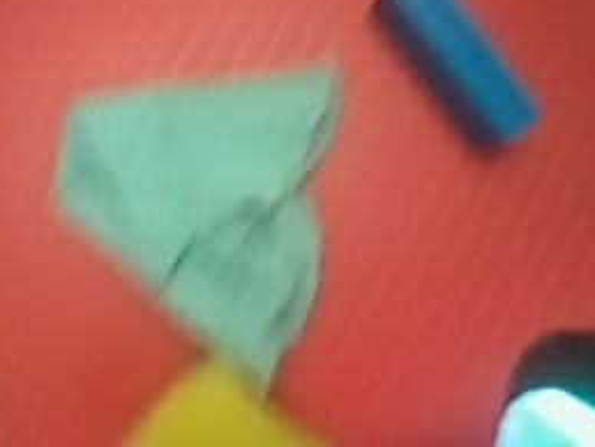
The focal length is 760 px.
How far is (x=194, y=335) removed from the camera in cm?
25.6

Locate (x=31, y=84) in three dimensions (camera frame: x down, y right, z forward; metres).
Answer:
(-0.049, -0.093, 0.258)

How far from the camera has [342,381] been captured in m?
0.26

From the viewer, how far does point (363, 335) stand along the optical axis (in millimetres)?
263

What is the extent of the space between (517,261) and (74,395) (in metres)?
0.16

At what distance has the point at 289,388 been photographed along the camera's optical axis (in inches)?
10.25

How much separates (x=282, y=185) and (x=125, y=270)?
6.1 centimetres

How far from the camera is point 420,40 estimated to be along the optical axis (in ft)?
0.83

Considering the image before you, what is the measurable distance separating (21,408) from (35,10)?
13.9cm

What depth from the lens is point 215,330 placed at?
253mm

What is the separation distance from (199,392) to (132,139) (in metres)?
0.09

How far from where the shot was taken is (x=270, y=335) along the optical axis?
25.6 centimetres

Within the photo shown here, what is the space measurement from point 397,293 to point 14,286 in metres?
0.13

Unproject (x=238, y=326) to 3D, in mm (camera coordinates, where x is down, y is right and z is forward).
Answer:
(34, -19, 254)

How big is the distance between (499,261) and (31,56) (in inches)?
7.01

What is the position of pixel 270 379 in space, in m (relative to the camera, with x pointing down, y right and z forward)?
(0.052, -0.009, 0.256)

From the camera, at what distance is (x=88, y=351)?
0.26 metres

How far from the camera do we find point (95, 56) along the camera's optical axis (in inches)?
10.24
